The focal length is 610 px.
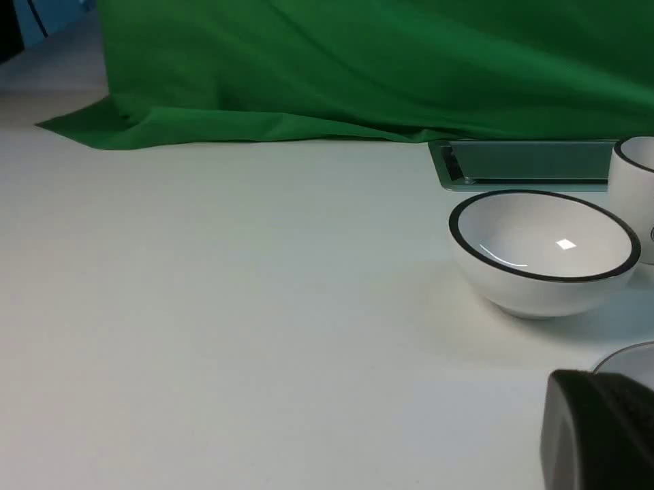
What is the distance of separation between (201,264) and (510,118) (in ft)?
1.185

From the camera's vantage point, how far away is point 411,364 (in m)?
0.343

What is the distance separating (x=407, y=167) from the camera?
1.860 feet

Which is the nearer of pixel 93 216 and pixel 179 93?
pixel 93 216

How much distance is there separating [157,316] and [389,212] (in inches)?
7.98

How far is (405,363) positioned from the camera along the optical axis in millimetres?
344

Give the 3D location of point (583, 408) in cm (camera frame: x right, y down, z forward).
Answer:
(4.1, 2.6, 9.6)

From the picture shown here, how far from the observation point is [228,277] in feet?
1.365

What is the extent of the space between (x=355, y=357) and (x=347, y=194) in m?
0.203

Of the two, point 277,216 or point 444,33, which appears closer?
point 277,216

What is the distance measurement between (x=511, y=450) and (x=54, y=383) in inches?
9.29

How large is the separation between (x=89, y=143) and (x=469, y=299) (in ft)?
1.312

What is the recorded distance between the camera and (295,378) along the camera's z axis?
33.4 cm

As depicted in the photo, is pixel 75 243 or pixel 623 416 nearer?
pixel 623 416

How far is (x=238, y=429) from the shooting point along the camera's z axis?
0.304 metres

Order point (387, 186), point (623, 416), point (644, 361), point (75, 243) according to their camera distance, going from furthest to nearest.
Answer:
point (387, 186) → point (75, 243) → point (644, 361) → point (623, 416)

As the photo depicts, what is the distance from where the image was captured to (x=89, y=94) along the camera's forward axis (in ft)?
2.394

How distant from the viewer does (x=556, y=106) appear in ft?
2.004

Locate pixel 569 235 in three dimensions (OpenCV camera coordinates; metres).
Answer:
(0.159, -0.006, 0.395)

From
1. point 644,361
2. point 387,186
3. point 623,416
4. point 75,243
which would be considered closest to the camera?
point 623,416

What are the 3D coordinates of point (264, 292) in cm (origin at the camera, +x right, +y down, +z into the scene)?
(-4.0, 3.1, 40.1)

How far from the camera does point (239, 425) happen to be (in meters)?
0.306

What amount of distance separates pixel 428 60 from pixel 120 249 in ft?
1.109
